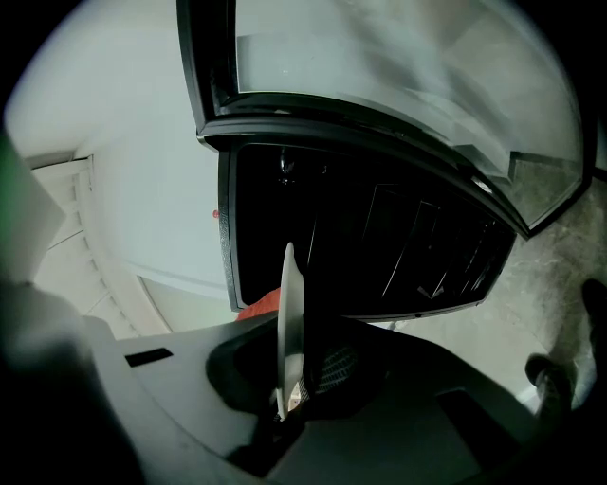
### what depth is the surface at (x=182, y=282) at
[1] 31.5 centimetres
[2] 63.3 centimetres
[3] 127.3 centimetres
2

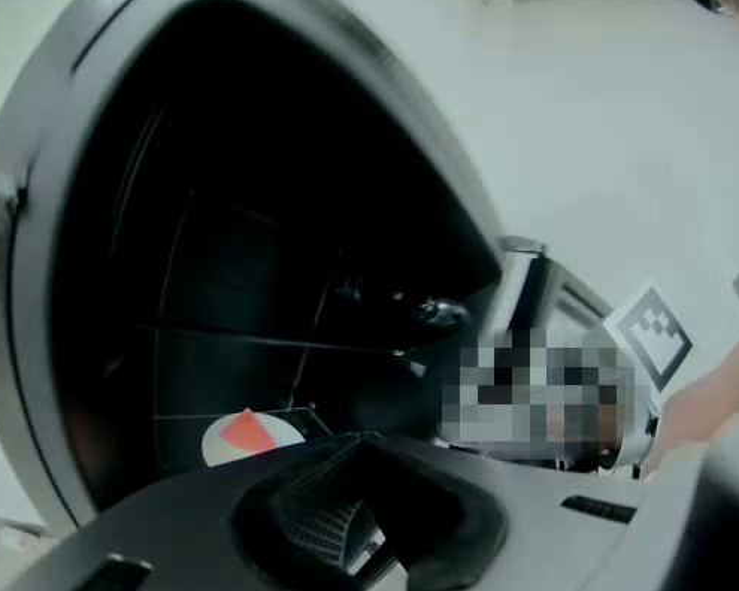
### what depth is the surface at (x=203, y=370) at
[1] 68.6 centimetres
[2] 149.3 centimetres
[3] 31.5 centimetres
3

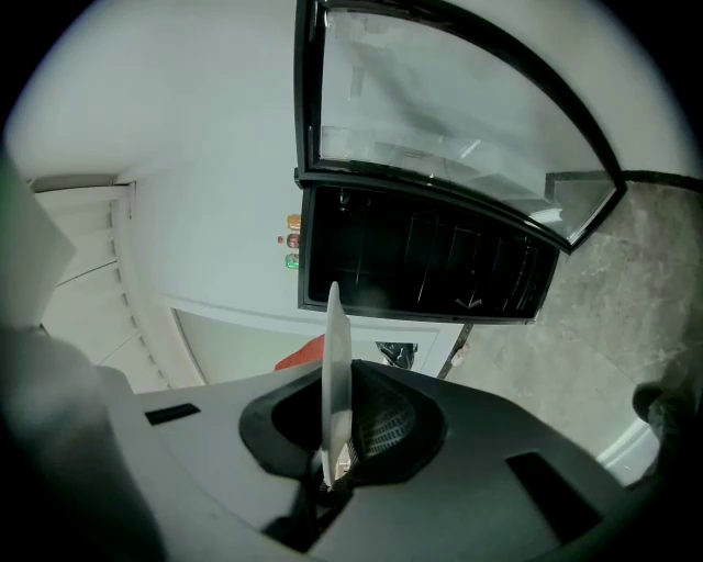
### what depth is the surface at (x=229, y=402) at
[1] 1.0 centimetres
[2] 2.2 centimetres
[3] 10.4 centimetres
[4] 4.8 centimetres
4

